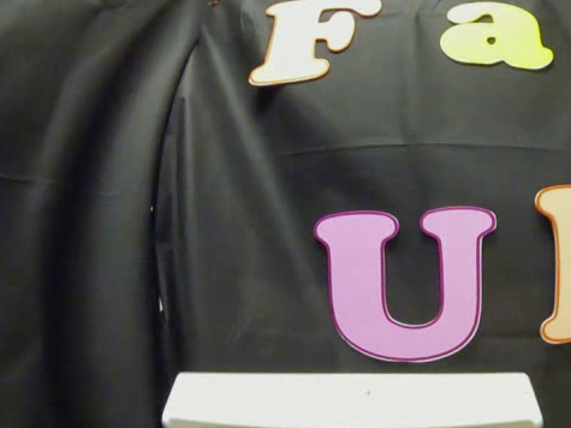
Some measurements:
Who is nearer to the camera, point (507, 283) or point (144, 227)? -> Point (507, 283)
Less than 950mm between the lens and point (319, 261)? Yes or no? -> Yes
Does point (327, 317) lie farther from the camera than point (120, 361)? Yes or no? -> Yes
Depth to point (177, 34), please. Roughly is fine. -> About 724mm
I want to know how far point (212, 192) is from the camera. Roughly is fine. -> About 671mm
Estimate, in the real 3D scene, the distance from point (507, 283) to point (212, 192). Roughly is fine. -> About 523mm
